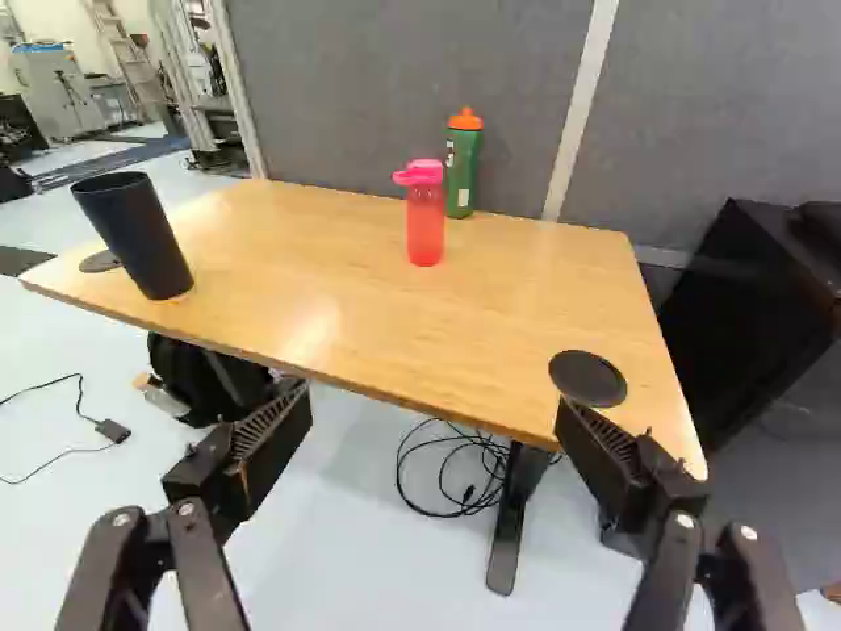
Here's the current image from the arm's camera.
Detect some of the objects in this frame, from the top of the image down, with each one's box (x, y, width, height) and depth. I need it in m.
1. ladder: [87, 0, 77, 121]; 5.341 m
2. green water bottle: [445, 106, 39, 112]; 0.649 m
3. pink water bottle: [392, 159, 53, 108]; 0.494 m
4. black cup: [71, 172, 122, 128]; 0.382 m
5. black cabinet: [658, 200, 183, 252]; 0.502 m
6. black backpack: [147, 333, 126, 94]; 1.003 m
7. black cable: [396, 417, 114, 101]; 0.993 m
8. black power adapter: [95, 418, 36, 26]; 1.056 m

